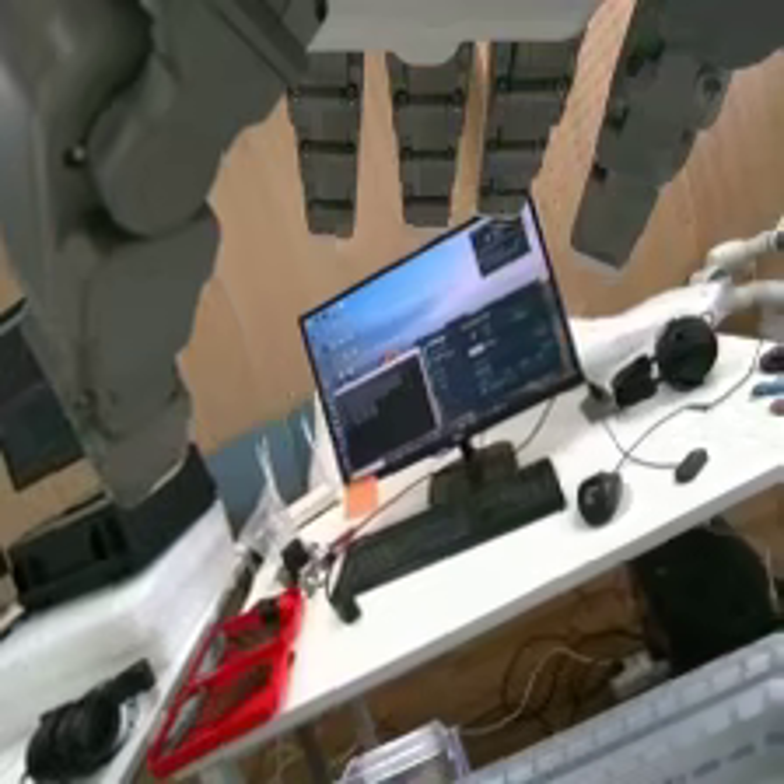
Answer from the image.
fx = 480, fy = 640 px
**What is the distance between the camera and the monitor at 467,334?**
About 101.6 cm.

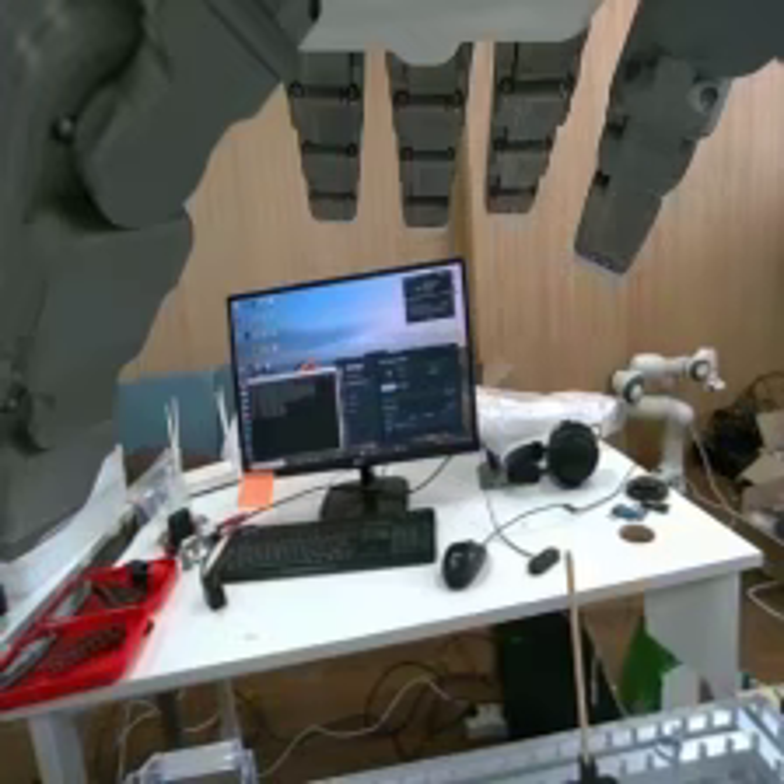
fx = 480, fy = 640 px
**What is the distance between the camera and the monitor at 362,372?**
About 107.4 cm.

